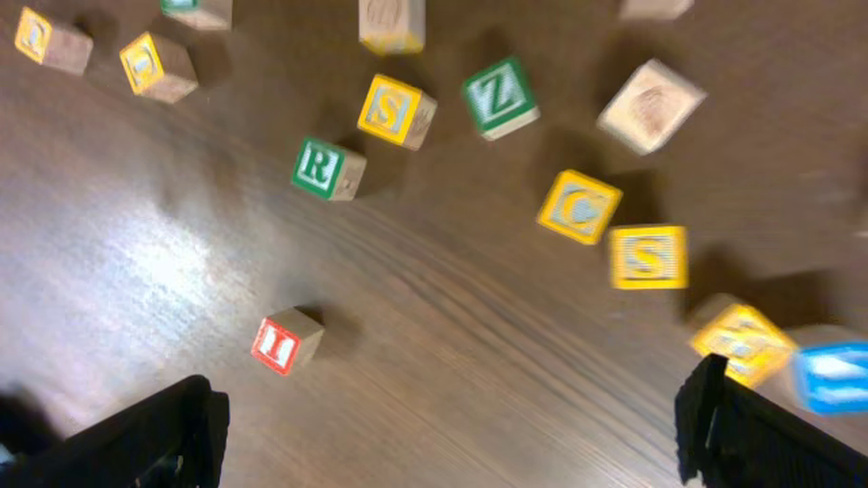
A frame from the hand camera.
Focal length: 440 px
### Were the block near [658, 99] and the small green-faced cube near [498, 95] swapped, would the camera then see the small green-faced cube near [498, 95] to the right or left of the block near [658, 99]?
right

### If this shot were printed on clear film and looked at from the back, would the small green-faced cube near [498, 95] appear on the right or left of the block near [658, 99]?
right

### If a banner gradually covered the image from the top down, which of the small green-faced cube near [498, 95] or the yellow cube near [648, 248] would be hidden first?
the small green-faced cube

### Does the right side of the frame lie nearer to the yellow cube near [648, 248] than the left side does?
yes

